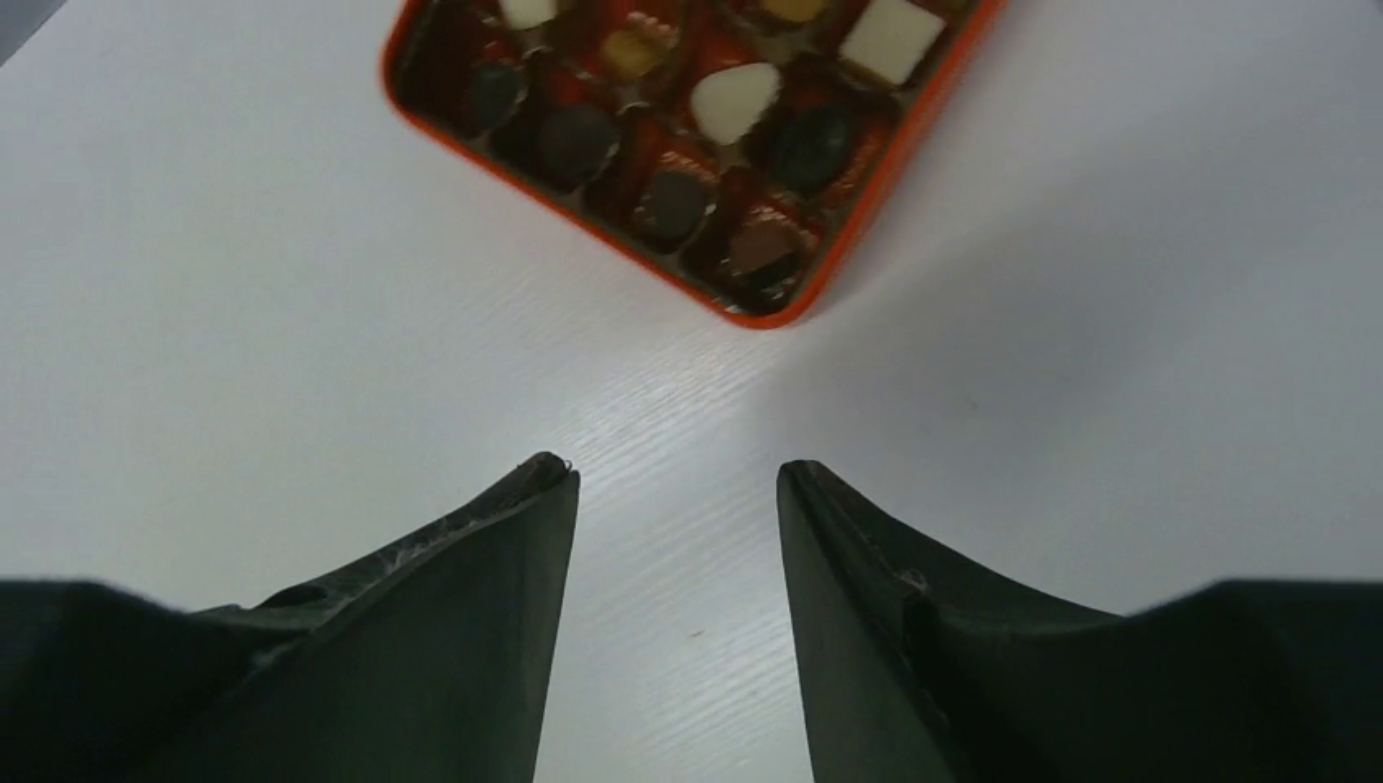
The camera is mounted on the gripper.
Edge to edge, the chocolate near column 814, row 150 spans 1.4 inches.
